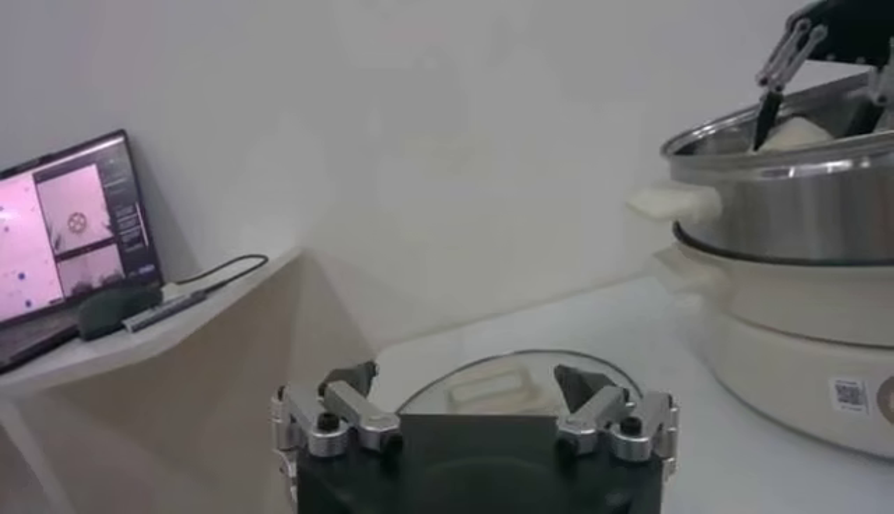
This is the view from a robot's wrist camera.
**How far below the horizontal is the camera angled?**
15 deg

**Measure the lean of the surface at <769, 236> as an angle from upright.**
1 deg

